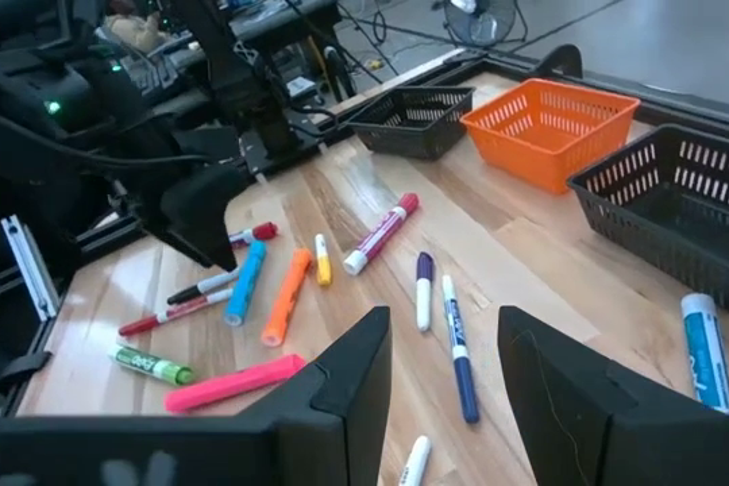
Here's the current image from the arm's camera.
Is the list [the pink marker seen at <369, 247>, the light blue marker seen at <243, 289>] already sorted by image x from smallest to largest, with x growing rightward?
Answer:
No
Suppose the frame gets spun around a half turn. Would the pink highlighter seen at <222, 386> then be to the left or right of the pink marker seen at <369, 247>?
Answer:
Right
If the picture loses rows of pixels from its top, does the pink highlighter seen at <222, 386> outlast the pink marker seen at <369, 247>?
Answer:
Yes
